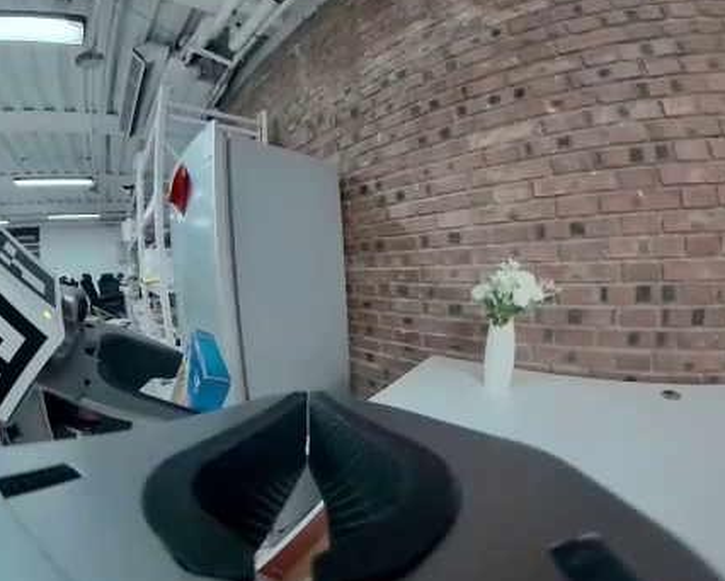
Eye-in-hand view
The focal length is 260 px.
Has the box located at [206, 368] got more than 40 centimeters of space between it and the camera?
no
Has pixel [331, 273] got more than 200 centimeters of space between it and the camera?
no
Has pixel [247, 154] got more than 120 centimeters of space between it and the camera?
no
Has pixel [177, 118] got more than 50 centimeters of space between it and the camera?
yes
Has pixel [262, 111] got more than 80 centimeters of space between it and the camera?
yes
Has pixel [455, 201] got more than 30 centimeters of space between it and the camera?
yes
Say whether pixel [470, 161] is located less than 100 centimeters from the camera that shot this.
yes
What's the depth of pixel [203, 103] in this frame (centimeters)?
That's 165.0 centimeters.
